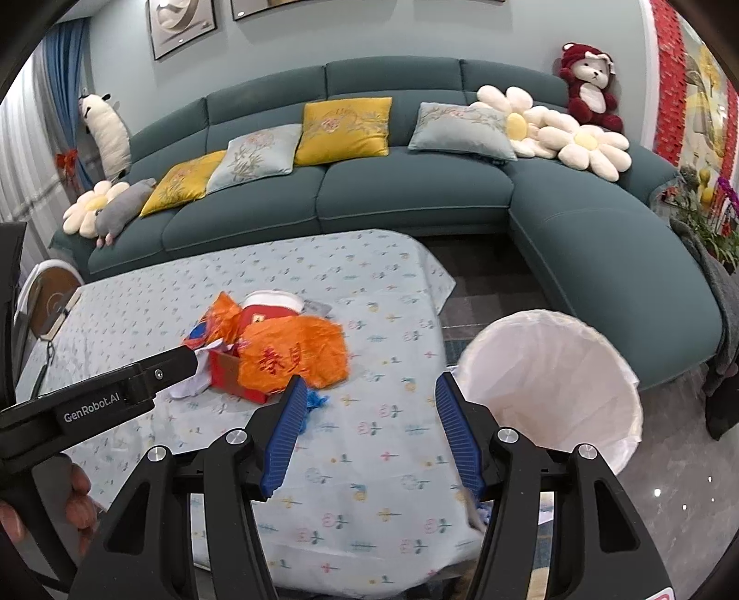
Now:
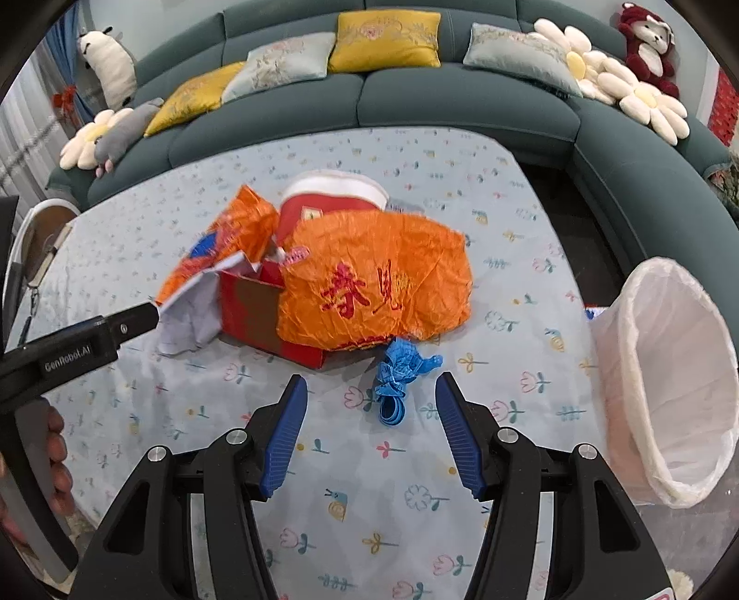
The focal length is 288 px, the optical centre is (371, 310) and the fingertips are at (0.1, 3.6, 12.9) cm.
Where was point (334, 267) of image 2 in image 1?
[264, 348]
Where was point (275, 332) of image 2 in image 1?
[237, 382]
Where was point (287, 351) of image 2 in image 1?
[247, 394]
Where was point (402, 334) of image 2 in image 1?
[308, 384]
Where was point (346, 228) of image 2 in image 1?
[270, 328]
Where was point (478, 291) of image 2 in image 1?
[359, 358]
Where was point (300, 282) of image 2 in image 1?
[247, 356]
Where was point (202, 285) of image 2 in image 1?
[199, 357]
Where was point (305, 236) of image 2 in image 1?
[249, 333]
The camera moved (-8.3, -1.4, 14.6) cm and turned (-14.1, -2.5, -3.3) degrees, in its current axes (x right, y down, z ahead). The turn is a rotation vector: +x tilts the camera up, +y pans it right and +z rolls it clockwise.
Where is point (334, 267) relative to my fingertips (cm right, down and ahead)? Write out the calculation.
Match in image 1: (264, 348)
Lens distortion: too large to triangulate
Depth ≈ 15.6 cm
Right of the camera = (x − centre x) × depth / focal length = (334 − 371) × 15.6 / 288 = -2.0 cm
Down from the camera = (y − centre y) × depth / focal length = (267 − 310) × 15.6 / 288 = -2.3 cm
Offset = (right, down, depth) − fingertips = (-2.0, -2.3, 15.6) − (0.1, 3.6, 12.9) = (-2.1, -5.9, 2.7) cm
Is that point where the fingertips would close? no
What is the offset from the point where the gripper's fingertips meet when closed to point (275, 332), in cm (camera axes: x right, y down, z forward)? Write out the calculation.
Match in image 1: (237, 382)
Lens distortion: too large to triangulate
Depth ≈ 18.5 cm
Right of the camera ≈ -6.5 cm
Down from the camera ≈ 1.5 cm
Offset = (right, down, depth) − fingertips = (-6.5, 1.5, 18.5) − (0.1, 3.6, 12.9) = (-6.6, -2.1, 5.6) cm
Is that point where the fingertips would close? no
